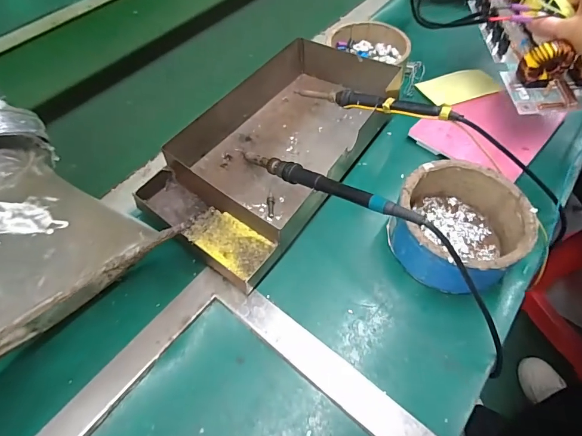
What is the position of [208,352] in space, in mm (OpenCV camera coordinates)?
(-76, 122, 347)

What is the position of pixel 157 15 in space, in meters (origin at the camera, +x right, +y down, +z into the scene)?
(-0.272, -0.414, 0.721)

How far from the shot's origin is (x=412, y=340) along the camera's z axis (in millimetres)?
352

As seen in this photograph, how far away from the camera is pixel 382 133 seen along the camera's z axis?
49.1 cm

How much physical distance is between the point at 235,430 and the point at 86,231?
0.207m

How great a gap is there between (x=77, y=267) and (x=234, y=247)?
169 millimetres

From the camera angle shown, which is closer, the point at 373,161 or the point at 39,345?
the point at 39,345

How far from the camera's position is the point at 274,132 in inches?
19.11

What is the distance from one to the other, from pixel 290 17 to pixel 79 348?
1.990 ft

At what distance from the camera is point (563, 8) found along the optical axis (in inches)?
16.06

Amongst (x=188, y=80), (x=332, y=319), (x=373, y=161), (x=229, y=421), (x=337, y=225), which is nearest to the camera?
(x=229, y=421)

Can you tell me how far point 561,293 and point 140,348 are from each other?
4.597 ft

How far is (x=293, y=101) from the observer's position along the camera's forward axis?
517 millimetres

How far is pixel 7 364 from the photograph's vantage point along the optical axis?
0.352 m

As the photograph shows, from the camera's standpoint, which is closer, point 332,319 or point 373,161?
point 332,319

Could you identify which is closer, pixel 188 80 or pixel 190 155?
pixel 190 155

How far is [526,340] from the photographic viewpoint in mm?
1059

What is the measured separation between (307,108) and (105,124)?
28.9 centimetres

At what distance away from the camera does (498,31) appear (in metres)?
0.438

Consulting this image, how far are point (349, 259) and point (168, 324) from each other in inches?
7.53

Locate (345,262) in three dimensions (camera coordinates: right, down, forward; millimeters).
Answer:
(57, 45, 391)

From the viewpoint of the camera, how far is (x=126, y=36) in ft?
2.249

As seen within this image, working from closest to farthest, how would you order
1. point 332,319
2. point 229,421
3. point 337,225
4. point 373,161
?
1. point 229,421
2. point 332,319
3. point 337,225
4. point 373,161
